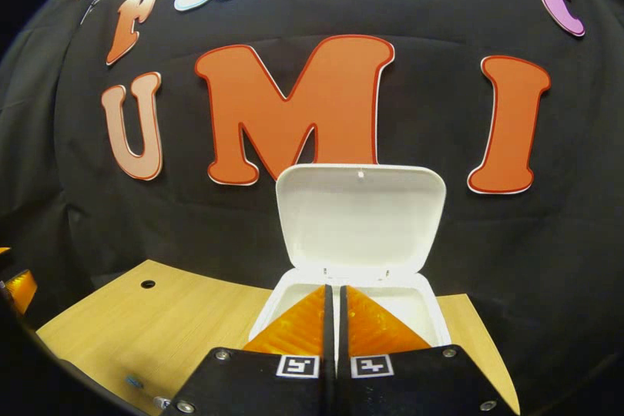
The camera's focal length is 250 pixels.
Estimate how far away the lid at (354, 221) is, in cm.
30.7
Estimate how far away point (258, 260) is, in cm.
53.1
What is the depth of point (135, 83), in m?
0.39
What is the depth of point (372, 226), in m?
0.29
